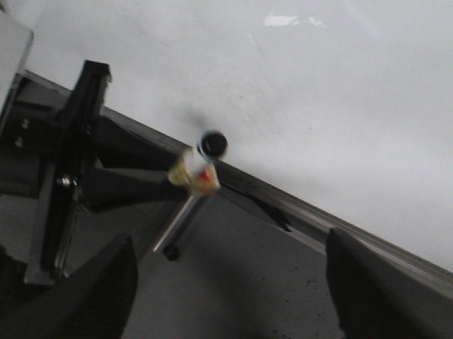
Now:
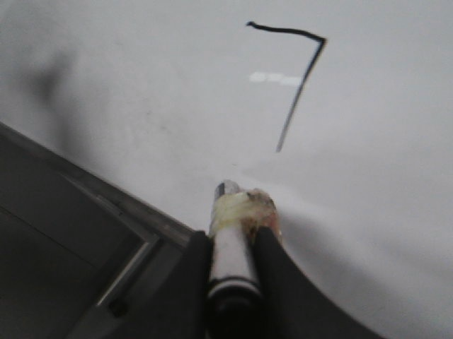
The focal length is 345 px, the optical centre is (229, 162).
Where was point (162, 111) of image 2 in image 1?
[238, 86]
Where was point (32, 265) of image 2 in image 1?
[97, 216]
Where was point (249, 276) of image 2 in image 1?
moved
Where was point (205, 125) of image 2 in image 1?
[279, 97]
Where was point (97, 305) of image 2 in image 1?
[153, 250]
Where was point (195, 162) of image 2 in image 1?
[269, 129]
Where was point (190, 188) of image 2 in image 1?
[264, 150]
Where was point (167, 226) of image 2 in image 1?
[243, 181]
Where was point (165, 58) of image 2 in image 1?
[241, 39]
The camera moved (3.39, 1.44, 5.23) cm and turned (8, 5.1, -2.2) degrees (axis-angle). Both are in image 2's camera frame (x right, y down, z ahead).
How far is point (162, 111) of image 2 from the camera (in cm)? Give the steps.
Same point in image 1: (238, 86)
Lens distortion: small
Corrected for the turn = (238, 86) rotated by (-8, -5.1, 2.2) degrees = (209, 135)
Parallax in x = 209 - 162 = 47 px
Pixels from centre = 209 - 229 = -20 px
Depth = (focal length * move right - pixels from centre * move ahead) / parallax = (345 * 3.39 - (-20) * 5.23) / 47 = (1169.55 - (-104.6)) / 47 = 1274.15 / 47 = 27.1 cm
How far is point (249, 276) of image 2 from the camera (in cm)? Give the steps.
Same point in image 1: it moved, so can't triangulate
Depth by eye ~ 8.4 cm
